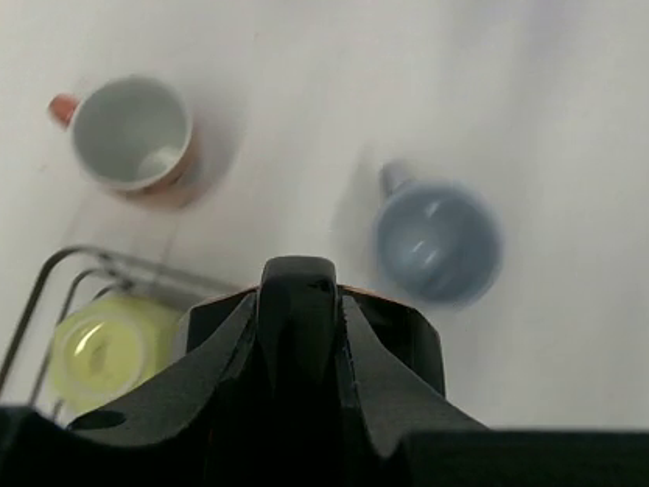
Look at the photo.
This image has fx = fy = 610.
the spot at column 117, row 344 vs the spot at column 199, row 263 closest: the spot at column 117, row 344
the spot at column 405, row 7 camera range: 540 mm
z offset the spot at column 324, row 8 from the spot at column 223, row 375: 445 mm
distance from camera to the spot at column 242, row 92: 518 mm
